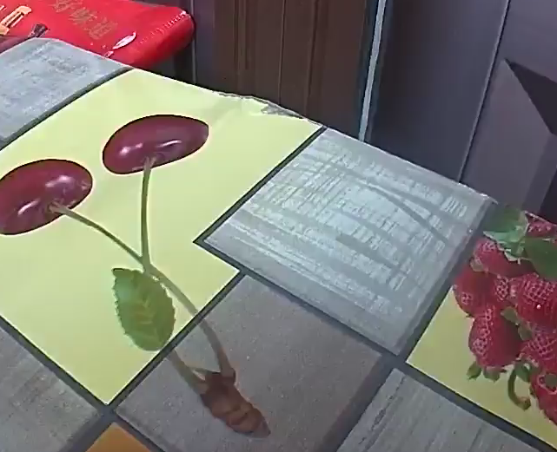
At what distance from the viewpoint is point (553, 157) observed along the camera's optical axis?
0.394m

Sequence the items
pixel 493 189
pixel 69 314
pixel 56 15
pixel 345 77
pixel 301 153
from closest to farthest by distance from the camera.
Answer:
1. pixel 69 314
2. pixel 301 153
3. pixel 345 77
4. pixel 493 189
5. pixel 56 15

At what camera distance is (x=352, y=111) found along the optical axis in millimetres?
346

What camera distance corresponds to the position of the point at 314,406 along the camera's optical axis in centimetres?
12.0

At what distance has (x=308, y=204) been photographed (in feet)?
0.560

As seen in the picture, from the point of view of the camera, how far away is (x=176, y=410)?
11.7 centimetres

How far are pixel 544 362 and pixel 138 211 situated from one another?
0.425ft

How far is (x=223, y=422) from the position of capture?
11.6 cm

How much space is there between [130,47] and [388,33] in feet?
0.990

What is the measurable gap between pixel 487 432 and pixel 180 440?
0.074 meters

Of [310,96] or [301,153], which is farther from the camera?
[310,96]

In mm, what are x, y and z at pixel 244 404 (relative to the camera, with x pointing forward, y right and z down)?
(120, -8, 41)

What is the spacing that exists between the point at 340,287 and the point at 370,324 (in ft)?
0.046

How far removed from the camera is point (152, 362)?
0.417 ft

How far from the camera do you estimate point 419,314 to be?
14.1cm

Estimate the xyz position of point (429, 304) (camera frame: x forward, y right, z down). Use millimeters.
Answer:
(144, 42, 20)

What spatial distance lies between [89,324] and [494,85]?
371 millimetres

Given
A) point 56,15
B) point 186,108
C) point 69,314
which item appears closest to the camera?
point 69,314

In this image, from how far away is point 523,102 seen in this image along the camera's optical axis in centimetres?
38.7

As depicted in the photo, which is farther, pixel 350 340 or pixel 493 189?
pixel 493 189

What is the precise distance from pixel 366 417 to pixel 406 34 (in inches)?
14.60

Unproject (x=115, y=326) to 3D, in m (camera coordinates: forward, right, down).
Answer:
(0.134, -0.043, 0.026)

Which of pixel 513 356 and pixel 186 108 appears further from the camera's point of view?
pixel 186 108
